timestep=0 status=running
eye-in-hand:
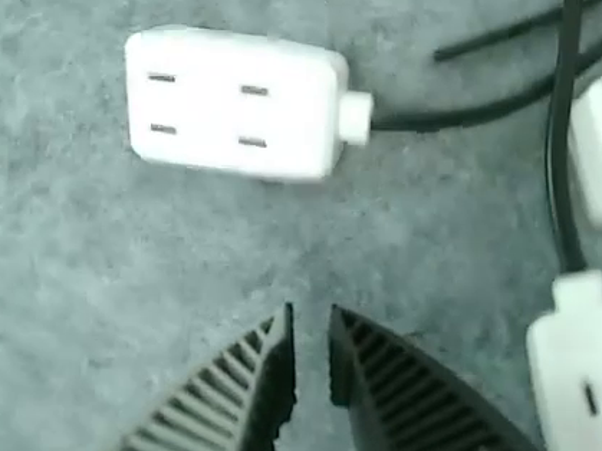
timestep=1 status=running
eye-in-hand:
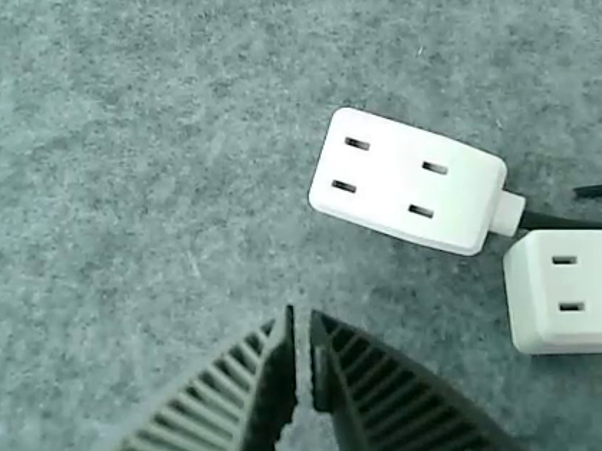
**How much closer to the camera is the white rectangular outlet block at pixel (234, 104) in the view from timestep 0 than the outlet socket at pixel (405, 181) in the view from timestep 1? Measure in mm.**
23

